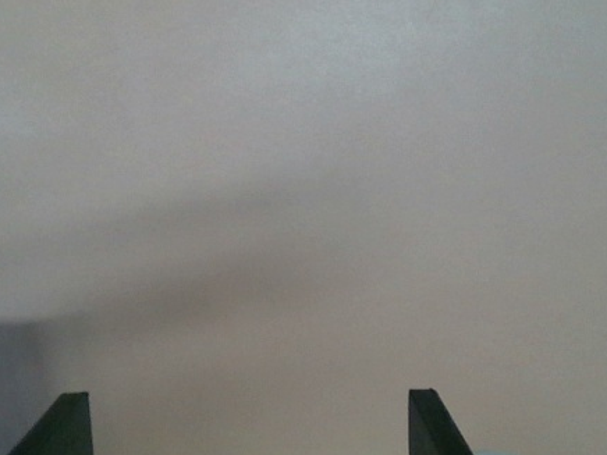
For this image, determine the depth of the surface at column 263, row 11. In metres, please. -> roughly 0.58 metres
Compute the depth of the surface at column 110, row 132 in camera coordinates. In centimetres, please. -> roughly 60 centimetres
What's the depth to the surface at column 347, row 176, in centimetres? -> roughly 62 centimetres
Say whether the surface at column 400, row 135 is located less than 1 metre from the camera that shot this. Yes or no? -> yes
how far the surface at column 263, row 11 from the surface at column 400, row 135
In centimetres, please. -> roughly 20 centimetres
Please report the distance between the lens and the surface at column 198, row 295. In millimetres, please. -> roughly 648 millimetres
